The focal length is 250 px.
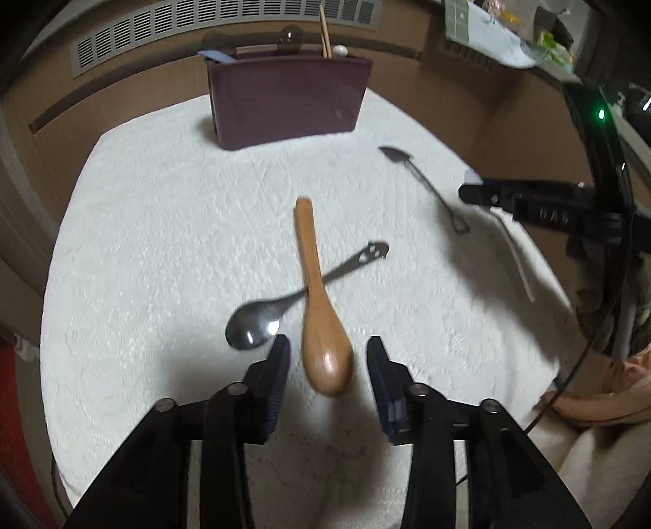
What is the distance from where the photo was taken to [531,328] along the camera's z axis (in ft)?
0.56

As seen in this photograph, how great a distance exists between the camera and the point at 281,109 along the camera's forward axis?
222 mm

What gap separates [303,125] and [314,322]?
23.1 centimetres

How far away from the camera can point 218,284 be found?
15.7 cm

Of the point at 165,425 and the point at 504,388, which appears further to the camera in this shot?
the point at 504,388

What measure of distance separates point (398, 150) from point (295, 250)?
207 millimetres

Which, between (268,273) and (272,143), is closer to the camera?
(268,273)

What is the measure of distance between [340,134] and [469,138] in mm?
741

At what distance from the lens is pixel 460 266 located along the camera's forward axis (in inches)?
7.66

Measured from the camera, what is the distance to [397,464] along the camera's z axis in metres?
0.11

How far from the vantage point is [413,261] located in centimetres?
18.9

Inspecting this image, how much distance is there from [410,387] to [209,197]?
0.686ft

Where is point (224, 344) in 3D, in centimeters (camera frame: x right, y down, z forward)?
(-6.1, 4.2, 13.7)

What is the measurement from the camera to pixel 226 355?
13.4 cm

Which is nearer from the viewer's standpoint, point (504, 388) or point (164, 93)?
point (504, 388)

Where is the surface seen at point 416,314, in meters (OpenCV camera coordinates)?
(0.062, 0.027, 0.165)

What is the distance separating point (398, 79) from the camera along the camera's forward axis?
446mm

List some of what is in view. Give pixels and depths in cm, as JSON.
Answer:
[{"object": "metal spoon", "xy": [261, 322], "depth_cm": 14.8}, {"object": "white-covered worktop", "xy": [163, 244], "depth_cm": 16.7}, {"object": "wooden spoon", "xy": [322, 309], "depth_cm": 14.5}]
